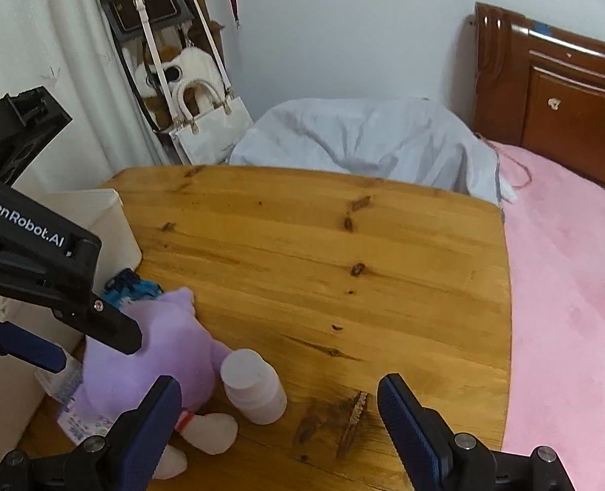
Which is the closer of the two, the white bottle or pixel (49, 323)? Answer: white bottle
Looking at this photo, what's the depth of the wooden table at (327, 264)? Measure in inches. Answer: 10.6
